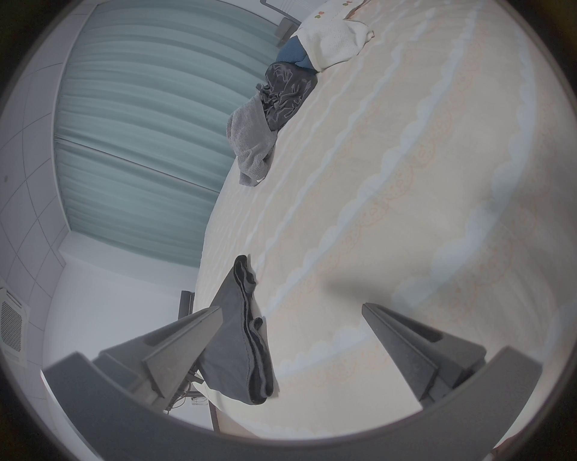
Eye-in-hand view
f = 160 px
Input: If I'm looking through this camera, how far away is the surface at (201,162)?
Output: 53.1 inches
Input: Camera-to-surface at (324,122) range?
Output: 7.6 inches
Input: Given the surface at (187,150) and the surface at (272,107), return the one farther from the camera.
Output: the surface at (187,150)
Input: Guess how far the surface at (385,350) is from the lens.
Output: 2.8 inches
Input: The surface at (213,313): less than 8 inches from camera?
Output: yes
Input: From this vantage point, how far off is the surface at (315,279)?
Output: 5.4 inches
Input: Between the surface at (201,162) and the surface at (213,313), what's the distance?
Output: 65.9 inches
